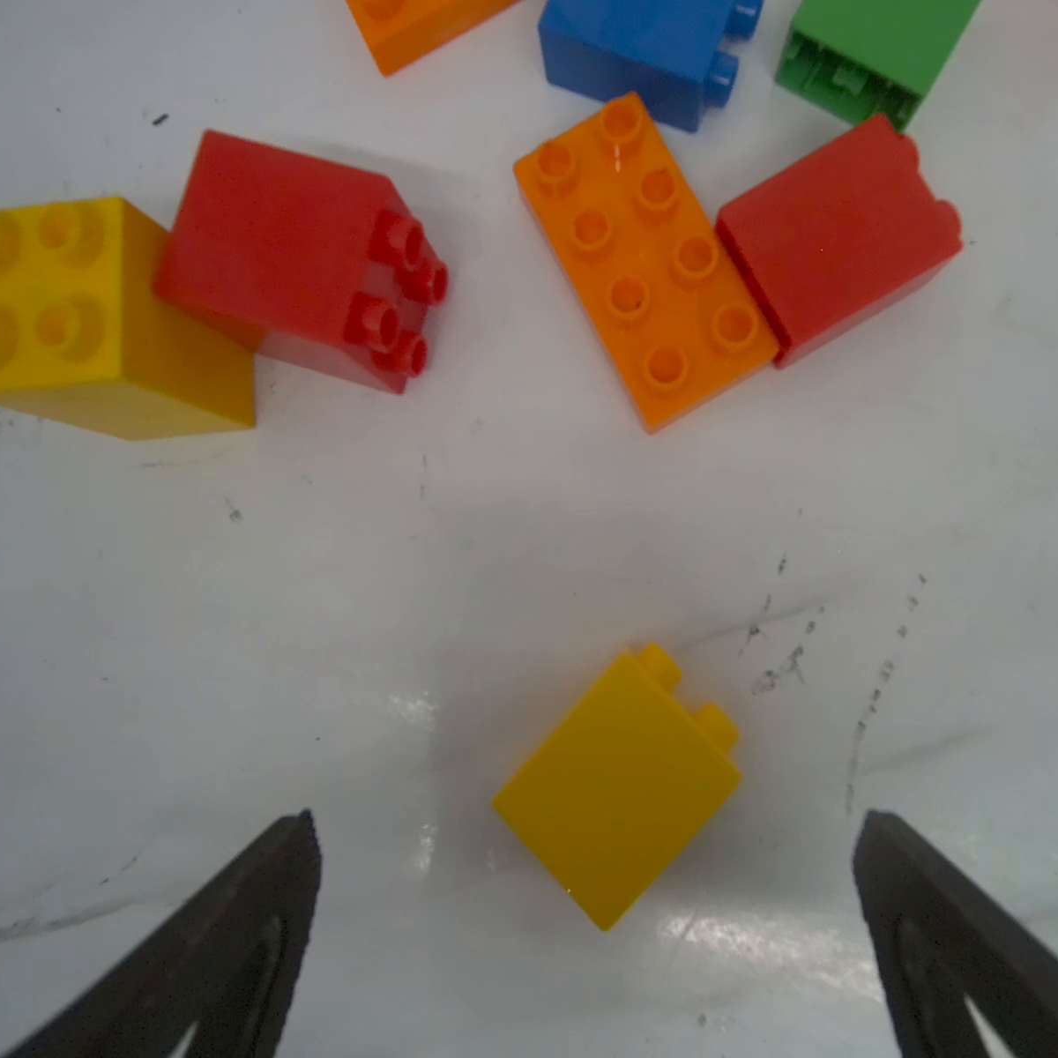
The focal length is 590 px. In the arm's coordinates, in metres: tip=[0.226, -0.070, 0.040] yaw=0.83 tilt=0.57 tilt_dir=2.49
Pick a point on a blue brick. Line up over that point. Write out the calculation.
Blue brick: pixel (617, 46)
Where the gripper would land: (595, 809)
Error right in the picture ≈ 0.006 m
Error up in the picture ≈ 0.145 m
Picture right, in the arm's axes = (cos(yaw), sin(yaw)) = (cos(0.83), sin(0.83)) = (0.675, 0.738)
Picture up, in the arm's axes = (-sin(yaw), cos(yaw)) = (-0.738, 0.675)
Move = error right · picture right + error up · picture up = 0.006 · (0.675, 0.738) + 0.145 · (-0.738, 0.675) = (-0.103, 0.102) m
New position = tip + move = (0.226, -0.070) + (-0.103, 0.102) = (0.123, 0.032) m
Distance to move = √((-0.103)² + 0.102²) = 0.145 m
Already lined up (within 0.02 m)? 0.145 ≥ 0.02, so no
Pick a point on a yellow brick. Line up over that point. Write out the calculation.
Yellow brick: pixel (64, 343)
Where the gripper would land: (595, 809)
Error right in the picture ≈ -0.089 m
Error up in the picture ≈ 0.078 m
Picture right, in the arm's axes = (cos(yaw), sin(yaw)) = (cos(0.83), sin(0.83)) = (0.675, 0.738)
Picture up, in the arm's axes = (-sin(yaw), cos(yaw)) = (-0.738, 0.675)
Move = error right · picture right + error up · picture up = -0.089 · (0.675, 0.738) + 0.078 · (-0.738, 0.675) = (-0.118, -0.013) m
New position = tip + move = (0.226, -0.070) + (-0.118, -0.013) = (0.108, -0.083) m
Distance to move = √((-0.118)² + (-0.013)²) = 0.119 m
Already lined up (within 0.02 m)? 0.119 ≥ 0.02, so no
